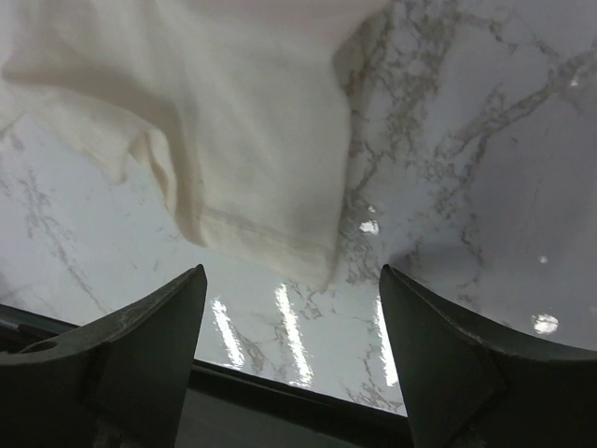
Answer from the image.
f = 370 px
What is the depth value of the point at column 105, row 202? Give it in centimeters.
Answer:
22.3 cm.
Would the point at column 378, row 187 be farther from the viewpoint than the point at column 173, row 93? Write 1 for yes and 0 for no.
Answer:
0
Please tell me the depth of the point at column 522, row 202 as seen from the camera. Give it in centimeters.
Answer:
11.4 cm.
